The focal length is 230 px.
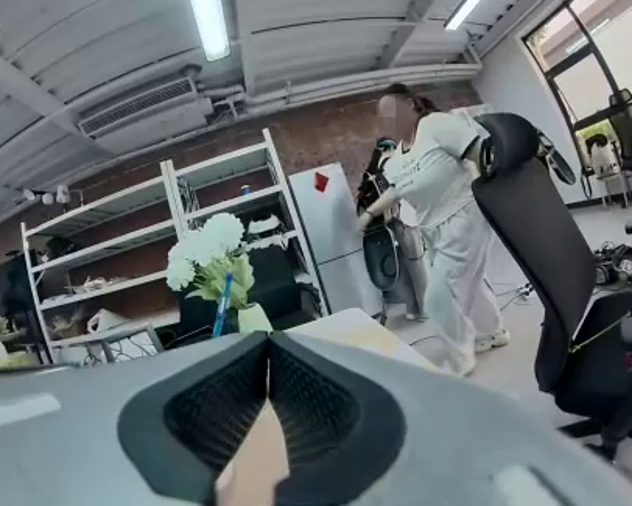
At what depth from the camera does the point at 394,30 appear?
205.1 cm

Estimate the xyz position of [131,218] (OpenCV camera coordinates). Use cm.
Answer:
(-209.1, -33.8, 215.0)

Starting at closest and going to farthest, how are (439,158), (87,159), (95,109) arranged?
1. (439,158)
2. (95,109)
3. (87,159)

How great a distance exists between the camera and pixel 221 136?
2384 mm

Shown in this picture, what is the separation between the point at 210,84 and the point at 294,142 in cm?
117.8

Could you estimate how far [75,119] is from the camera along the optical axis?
1343 mm

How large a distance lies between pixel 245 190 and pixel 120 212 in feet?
5.164

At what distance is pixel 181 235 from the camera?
69.17 inches

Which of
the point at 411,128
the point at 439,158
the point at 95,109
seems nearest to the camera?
the point at 439,158

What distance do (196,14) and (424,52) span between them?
325.1 cm

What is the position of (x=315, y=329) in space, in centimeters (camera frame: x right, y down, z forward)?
(0.1, 17.5, 53.9)

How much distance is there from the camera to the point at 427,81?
9.604 ft

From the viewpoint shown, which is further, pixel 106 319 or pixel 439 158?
pixel 106 319

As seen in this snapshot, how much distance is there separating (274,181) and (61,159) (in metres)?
2.910

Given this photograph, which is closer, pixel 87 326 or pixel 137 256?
pixel 87 326

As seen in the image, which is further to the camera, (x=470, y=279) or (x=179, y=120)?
(x=179, y=120)

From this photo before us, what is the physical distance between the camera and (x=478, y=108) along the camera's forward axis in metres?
2.862

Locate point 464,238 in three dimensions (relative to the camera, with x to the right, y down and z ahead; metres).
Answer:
(0.673, -0.047, 1.008)

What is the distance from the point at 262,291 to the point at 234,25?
2152 millimetres

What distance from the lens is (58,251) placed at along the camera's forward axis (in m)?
1.626

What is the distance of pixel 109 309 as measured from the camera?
205.3cm

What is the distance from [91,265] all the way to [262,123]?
2.735 metres

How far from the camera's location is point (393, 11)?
1.722m
